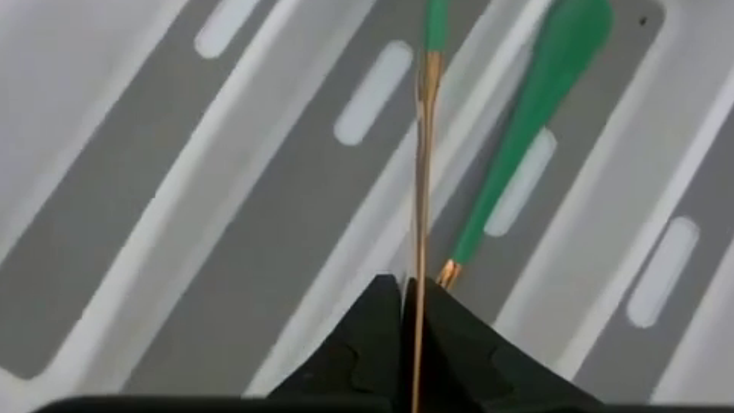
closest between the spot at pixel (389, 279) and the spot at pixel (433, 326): The spot at pixel (433, 326)
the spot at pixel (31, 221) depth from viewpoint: 16.1 centimeters
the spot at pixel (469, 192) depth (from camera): 16.9 centimeters
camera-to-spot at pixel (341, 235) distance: 16.6 centimeters
